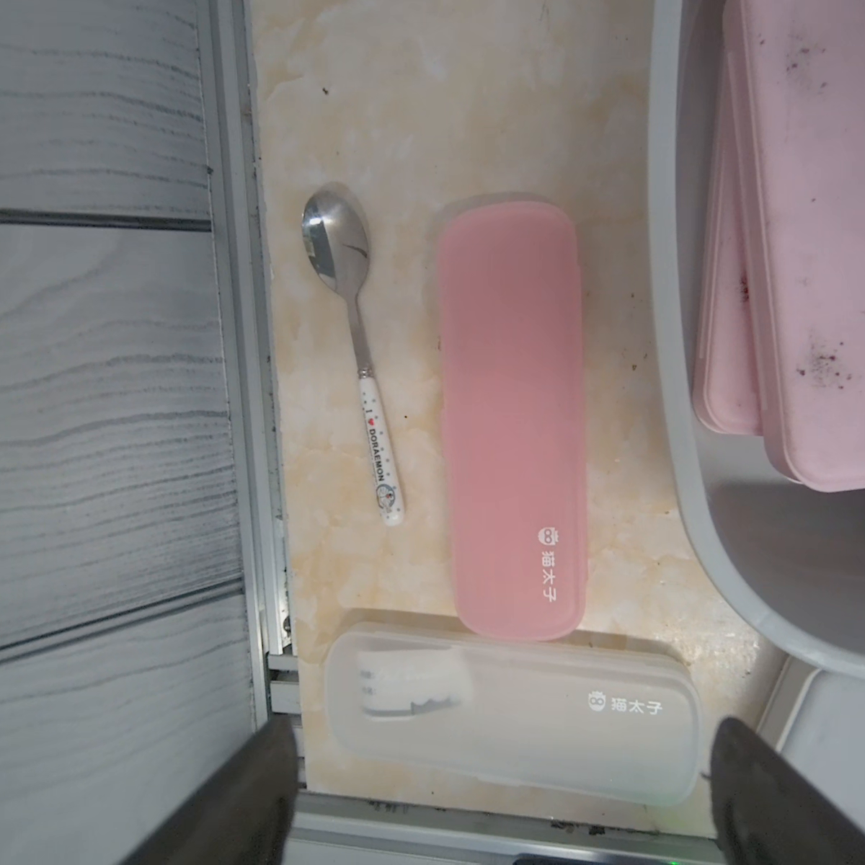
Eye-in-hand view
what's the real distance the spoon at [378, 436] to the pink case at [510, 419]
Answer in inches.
Just about 3.1 in.

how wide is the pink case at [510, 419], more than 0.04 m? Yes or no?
yes

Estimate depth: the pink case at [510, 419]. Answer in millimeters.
It's 253 mm away.

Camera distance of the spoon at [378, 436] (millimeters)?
It's 278 mm away.

